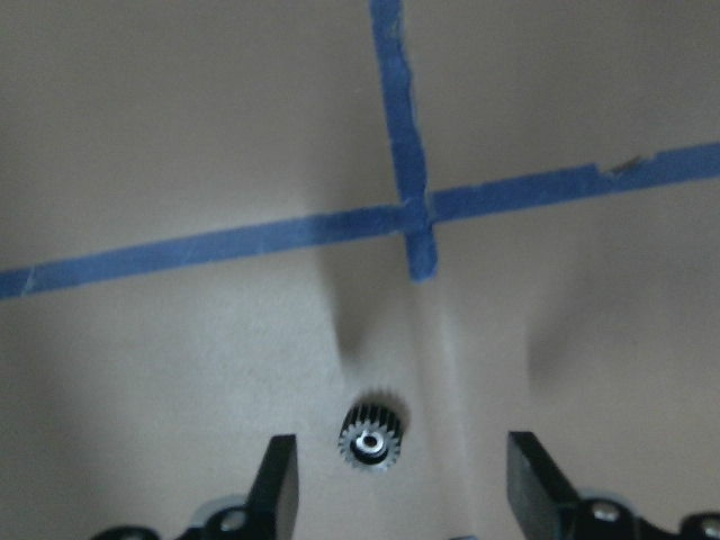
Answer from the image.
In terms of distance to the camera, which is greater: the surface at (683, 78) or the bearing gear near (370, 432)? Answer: The bearing gear near (370, 432).
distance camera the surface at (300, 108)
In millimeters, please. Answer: ~159mm.
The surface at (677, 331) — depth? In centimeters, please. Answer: ~16.7cm.
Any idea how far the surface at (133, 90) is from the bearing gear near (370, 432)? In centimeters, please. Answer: ~13.7cm.
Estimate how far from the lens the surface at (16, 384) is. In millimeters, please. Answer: ~197mm.
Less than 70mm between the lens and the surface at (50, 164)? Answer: No.
